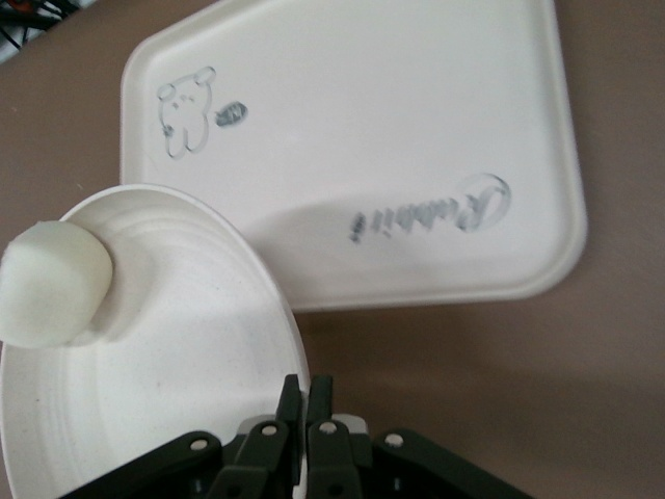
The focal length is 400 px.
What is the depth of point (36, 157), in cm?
39.6
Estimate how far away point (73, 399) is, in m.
0.219
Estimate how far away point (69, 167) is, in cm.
37.0
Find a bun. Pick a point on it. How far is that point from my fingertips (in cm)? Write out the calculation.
Where the fingertips would meet: pixel (308, 397), depth ≈ 16.4 cm
Bun: pixel (52, 283), depth ≈ 18.5 cm
Forward = object depth - fingertip depth = 18.5 - 16.4 = 2.1 cm
Right of the fingertips ≈ -12.1 cm
Down from the fingertips ≈ -4.5 cm
Total distance = √(forward² + right² + down²) = √(2.1² + (-12.1)² + (-4.5)²) = 13.1 cm
